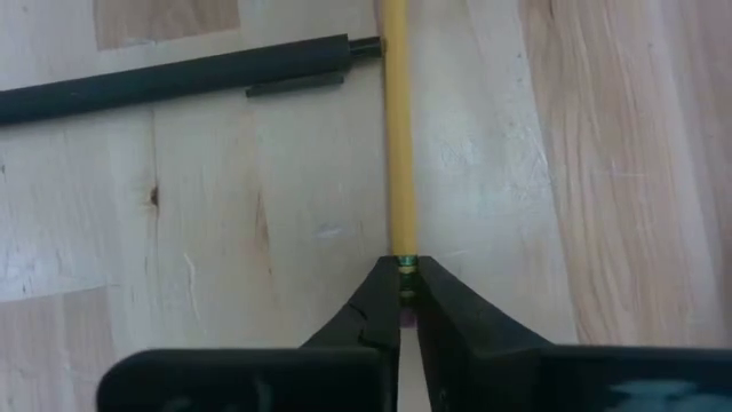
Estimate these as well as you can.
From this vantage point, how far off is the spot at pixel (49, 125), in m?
0.103 m

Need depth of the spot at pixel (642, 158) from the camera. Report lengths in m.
0.103 m

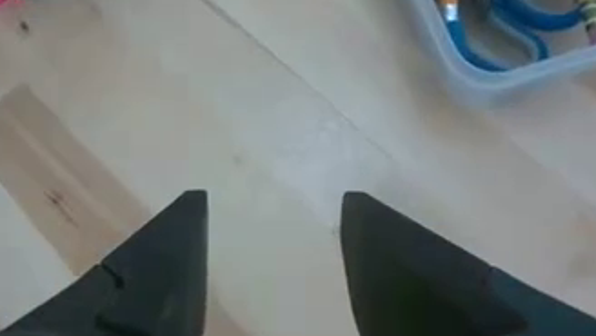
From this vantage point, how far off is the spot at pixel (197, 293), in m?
0.087 m

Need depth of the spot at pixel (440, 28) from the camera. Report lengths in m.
0.257 m

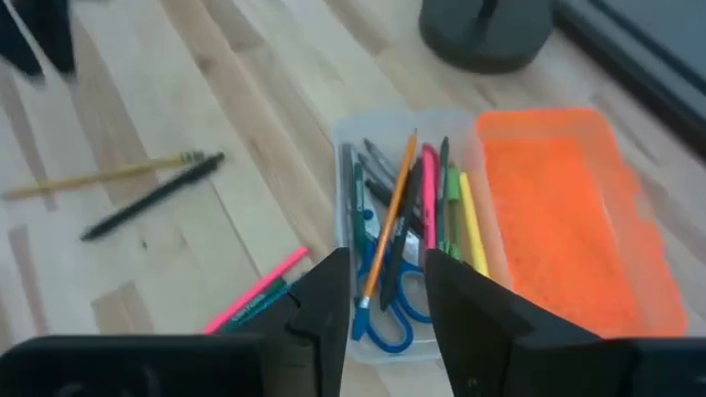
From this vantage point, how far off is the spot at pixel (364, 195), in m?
0.336 m

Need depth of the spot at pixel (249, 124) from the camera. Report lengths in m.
0.373 m

